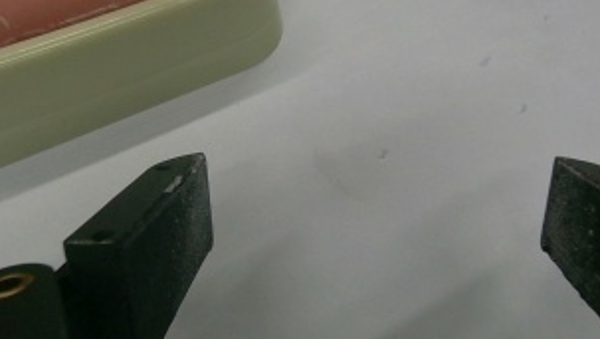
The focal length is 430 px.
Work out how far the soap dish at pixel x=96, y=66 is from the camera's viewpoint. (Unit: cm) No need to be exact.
about 12cm

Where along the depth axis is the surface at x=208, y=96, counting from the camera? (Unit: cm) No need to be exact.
about 14cm

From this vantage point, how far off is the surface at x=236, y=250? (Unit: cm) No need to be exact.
about 12cm

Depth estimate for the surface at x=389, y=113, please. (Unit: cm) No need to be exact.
about 14cm

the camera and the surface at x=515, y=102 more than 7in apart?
no

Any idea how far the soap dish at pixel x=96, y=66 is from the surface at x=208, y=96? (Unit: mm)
about 34mm

